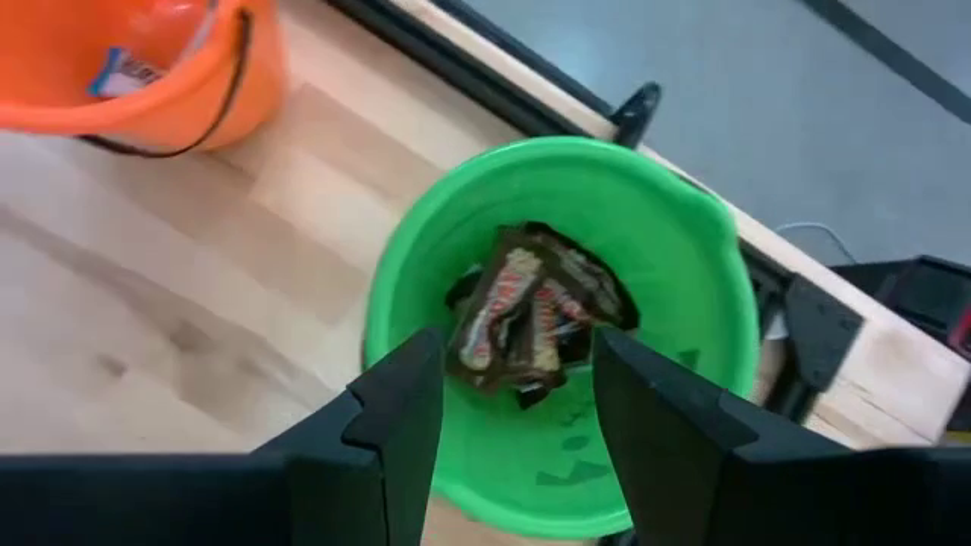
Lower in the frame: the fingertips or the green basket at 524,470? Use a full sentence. The green basket at 524,470 is lower in the frame.
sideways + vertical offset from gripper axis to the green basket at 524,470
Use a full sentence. The in-plane displacement from the gripper axis to the green basket at 524,470 amounts to 0.009 metres right and 0.118 metres down.
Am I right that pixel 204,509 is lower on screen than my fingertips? Yes.
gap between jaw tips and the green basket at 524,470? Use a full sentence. The distance from the fingertips to the green basket at 524,470 is 0.150 metres.
